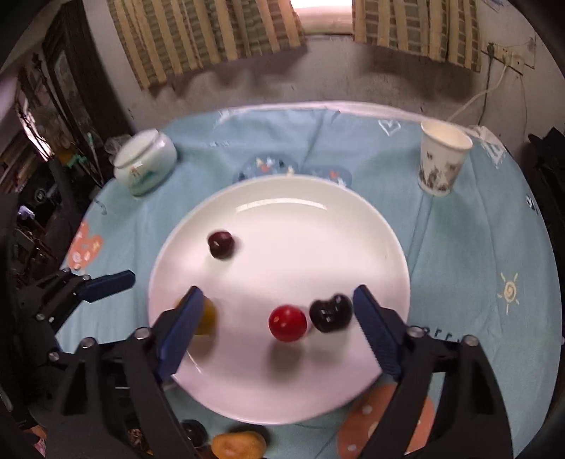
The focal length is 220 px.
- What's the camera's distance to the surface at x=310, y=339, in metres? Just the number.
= 0.171
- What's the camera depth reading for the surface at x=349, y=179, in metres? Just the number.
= 0.268
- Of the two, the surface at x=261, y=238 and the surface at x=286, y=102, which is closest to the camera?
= surface at x=261, y=238
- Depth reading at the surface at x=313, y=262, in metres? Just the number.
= 0.213
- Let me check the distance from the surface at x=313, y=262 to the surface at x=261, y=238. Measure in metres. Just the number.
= 0.066
